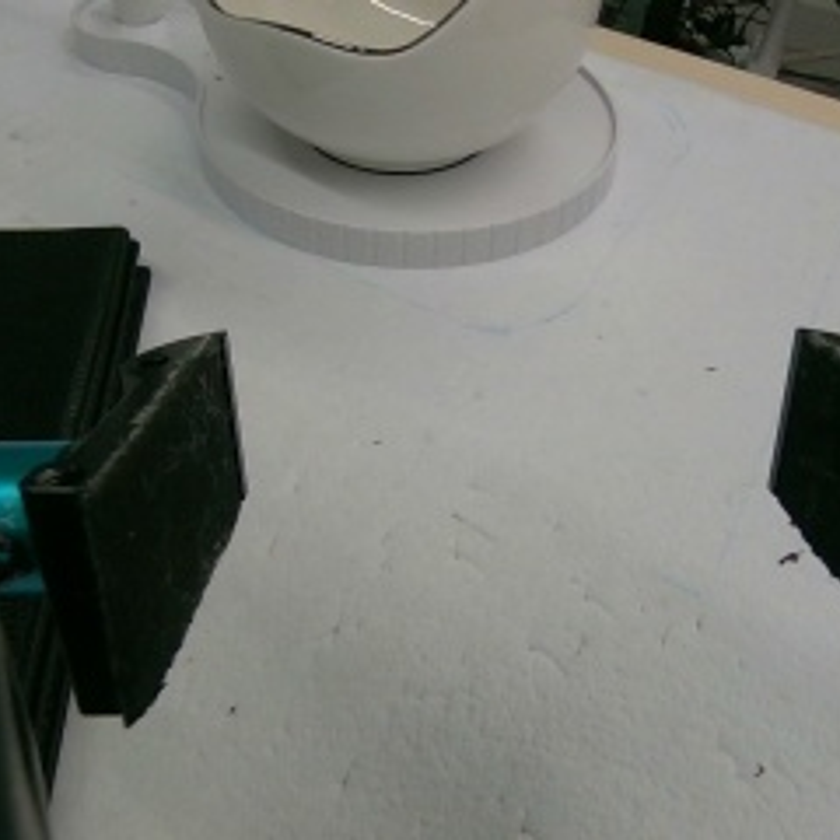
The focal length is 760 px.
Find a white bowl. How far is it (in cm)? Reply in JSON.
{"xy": [404, 82], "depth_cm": 22.1}
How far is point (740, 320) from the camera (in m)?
0.255
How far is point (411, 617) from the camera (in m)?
0.181
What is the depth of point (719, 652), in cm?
17.9
